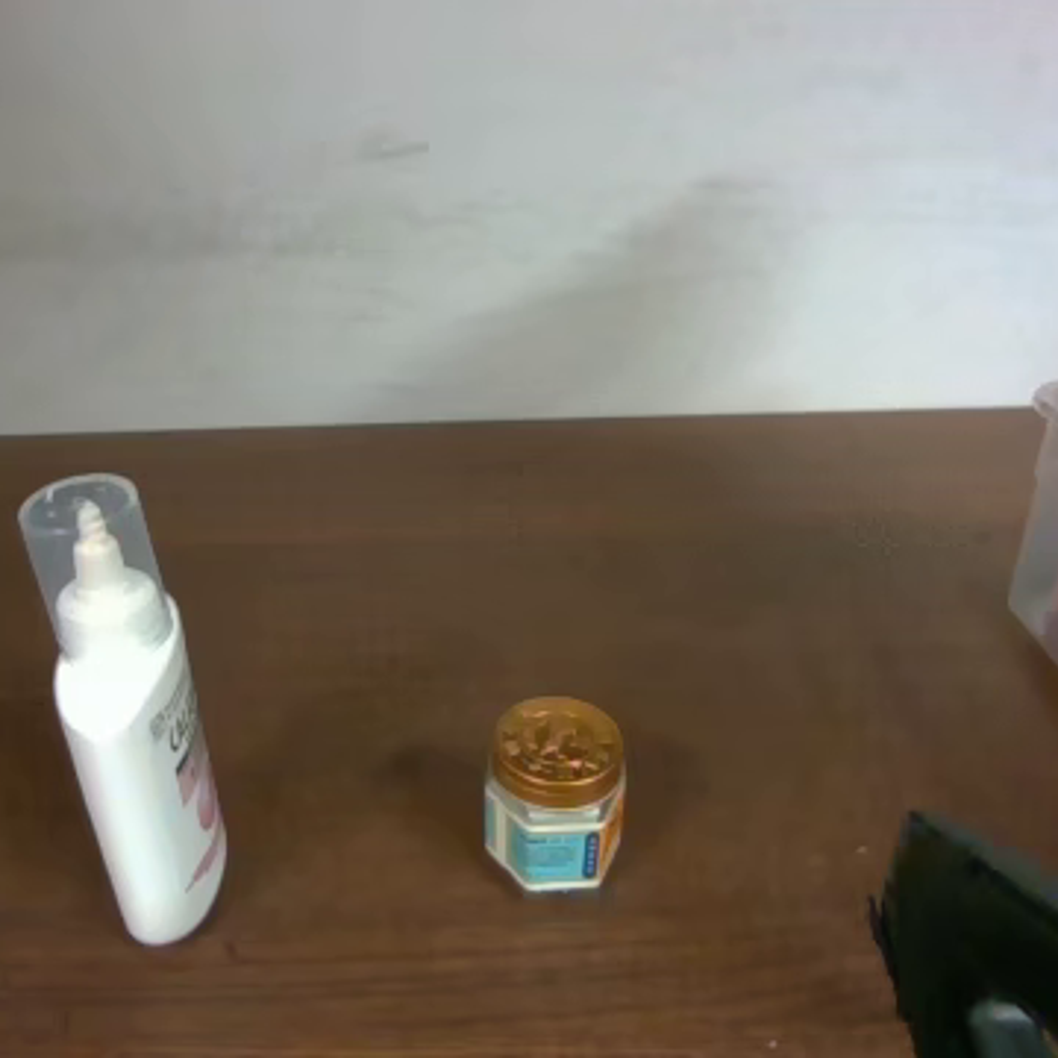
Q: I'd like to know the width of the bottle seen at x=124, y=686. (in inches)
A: The bottle seen at x=124, y=686 measures 1.3 inches across.
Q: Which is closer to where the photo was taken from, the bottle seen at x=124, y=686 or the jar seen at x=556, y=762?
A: In the depth comparison of the bottle seen at x=124, y=686 and the jar seen at x=556, y=762, the closer one is the bottle.
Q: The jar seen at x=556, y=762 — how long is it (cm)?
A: The true length of the jar seen at x=556, y=762, not its pixel size, is 5.9 centimeters.
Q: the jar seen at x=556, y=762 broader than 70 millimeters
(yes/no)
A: no
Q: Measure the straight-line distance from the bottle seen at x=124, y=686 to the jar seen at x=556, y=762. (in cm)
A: The actual distance between the bottle seen at x=124, y=686 and the jar seen at x=556, y=762 is close to 12.5 centimeters.
